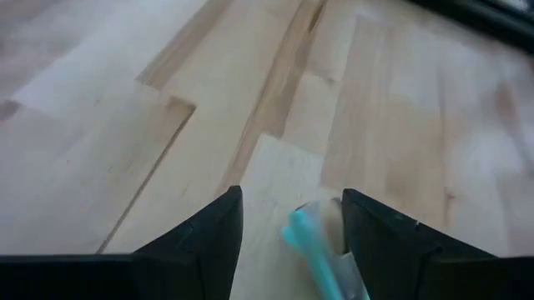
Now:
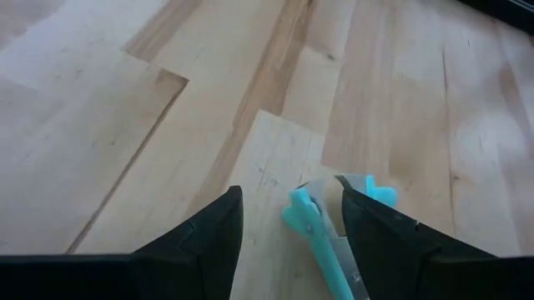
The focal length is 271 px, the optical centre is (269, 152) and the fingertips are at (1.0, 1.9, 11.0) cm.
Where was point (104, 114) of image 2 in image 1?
[120, 140]
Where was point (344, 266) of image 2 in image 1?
[341, 283]
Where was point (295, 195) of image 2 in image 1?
[294, 216]
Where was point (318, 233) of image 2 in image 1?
[315, 252]
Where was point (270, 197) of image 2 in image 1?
[271, 217]
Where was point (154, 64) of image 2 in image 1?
[165, 92]
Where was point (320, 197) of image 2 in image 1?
[318, 217]
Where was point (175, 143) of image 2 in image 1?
[183, 166]
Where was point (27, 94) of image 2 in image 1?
[53, 122]
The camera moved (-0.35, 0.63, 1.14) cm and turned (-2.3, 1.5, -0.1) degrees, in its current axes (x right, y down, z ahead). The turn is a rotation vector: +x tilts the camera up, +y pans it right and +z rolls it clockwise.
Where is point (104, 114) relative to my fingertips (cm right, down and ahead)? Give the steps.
In image 1: (120, 140)
Lens distortion: small
With the camera's turn undone = (120, 140) rotated by (2.3, -1.5, 0.1) degrees = (110, 129)
Shift in y = 129 - 114 = 15 px
Pixels from centre = 129 - 152 = -23 px
Depth = (focal length * move down - pixels from centre * move ahead) / shift = (271 * 0.63 - (-23) * 1.14) / 15 = (170.73 - (-26.22)) / 15 = 196.95 / 15 = 13.1 cm
Right of the camera = (x - centre x) * depth / focal length = (104 - 269) * 13.1 / 271 = -8.0 cm
Down from the camera = (y - centre y) * depth / focal length = (114 - 152) * 13.1 / 271 = -1.8 cm
From the fingertips = (right, down, depth) - fingertips = (-8.0, -1.8, 13.1) - (1.0, 1.9, 11.0) = (-9.0, -3.7, 2.1) cm
Between the fingers? no
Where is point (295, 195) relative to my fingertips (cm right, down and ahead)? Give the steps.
In image 1: (294, 216)
Lens distortion: small, but the parallax is too slight for a reliable depth
Depth: about 12.4 cm
Right of the camera = (x - centre x) * depth / focal length = (295 - 269) * 12.4 / 271 = 1.2 cm
Down from the camera = (y - centre y) * depth / focal length = (195 - 152) * 12.4 / 271 = 2.0 cm
From the fingertips = (right, down, depth) - fingertips = (1.2, 2.0, 12.4) - (1.0, 1.9, 11.0) = (0.2, 0.1, 1.4) cm
Between the fingers? maybe
